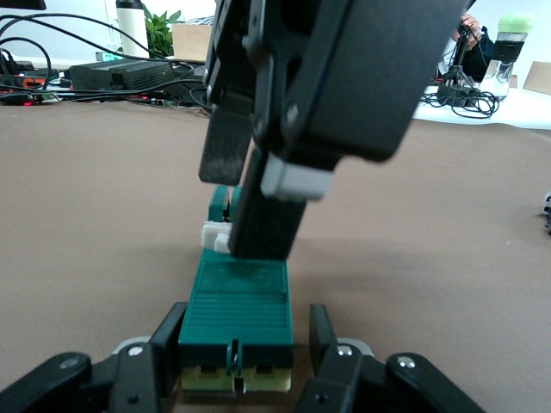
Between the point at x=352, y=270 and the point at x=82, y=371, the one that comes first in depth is the point at x=82, y=371.
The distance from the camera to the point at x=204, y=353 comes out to twelve centimetres.
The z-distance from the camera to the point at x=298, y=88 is ten centimetres.
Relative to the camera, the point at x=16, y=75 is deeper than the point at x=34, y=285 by forty-eight centimetres.
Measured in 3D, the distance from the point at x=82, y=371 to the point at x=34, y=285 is eleven centimetres.
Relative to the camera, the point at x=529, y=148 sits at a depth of forty-eight centimetres.
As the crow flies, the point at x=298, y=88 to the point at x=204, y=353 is ten centimetres.
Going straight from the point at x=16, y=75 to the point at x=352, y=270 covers seventy-nine centimetres.
